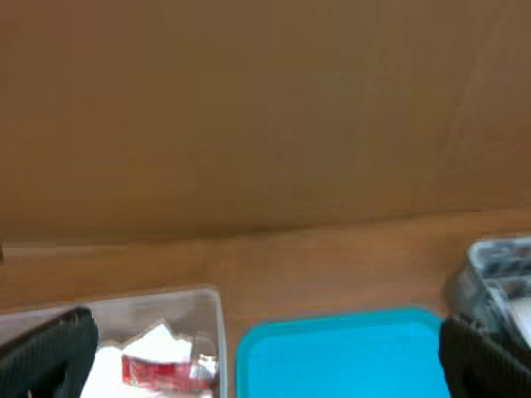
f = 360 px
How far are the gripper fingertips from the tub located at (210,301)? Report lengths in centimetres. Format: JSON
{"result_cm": 40.0}
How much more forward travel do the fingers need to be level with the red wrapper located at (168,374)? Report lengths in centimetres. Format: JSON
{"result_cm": 24.2}
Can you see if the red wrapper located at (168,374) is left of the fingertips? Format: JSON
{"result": true}
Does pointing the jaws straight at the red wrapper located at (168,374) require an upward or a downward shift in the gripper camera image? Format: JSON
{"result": "down"}
